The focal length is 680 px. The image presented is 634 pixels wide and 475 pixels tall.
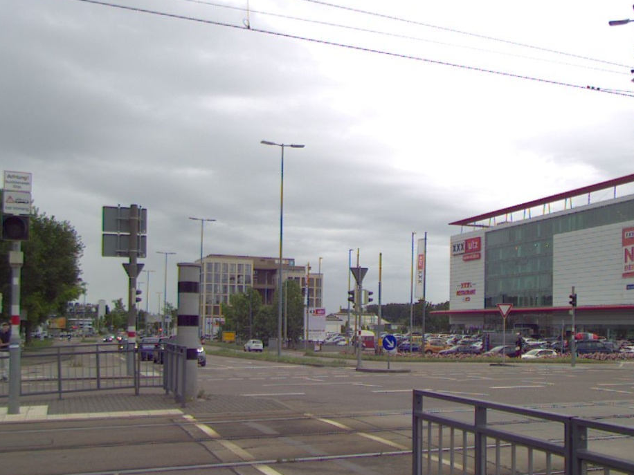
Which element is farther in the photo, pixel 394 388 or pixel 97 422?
pixel 394 388

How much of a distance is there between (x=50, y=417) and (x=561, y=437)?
22.8ft

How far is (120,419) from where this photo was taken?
31.0ft

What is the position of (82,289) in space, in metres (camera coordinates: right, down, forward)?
(-25.34, 5.40, 73.88)

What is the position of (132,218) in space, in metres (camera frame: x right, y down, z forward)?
(-7.10, -0.68, 26.45)

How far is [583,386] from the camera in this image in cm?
1450

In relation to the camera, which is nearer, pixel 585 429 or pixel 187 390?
pixel 585 429

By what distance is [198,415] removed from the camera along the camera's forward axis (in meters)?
9.93

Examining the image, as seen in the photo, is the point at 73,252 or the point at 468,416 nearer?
the point at 468,416

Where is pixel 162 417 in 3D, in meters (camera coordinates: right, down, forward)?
(-2.26, 2.52, 9.80)

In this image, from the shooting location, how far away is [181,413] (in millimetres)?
10090

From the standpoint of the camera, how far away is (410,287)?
60.7 meters

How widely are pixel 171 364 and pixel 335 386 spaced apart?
4118mm

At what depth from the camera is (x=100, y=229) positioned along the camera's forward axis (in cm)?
2617

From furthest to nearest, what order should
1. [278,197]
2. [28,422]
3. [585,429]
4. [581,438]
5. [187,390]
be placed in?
[278,197] > [187,390] > [28,422] > [585,429] > [581,438]

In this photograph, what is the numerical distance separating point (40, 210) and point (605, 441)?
145 ft

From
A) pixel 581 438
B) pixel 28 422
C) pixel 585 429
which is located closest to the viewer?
pixel 581 438

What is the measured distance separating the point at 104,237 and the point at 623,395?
19672 mm

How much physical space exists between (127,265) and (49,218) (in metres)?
22.8

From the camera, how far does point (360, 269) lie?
1135 inches

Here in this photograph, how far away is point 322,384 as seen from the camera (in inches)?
613

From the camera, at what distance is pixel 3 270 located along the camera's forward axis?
1728 inches

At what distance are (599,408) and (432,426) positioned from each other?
11.5ft
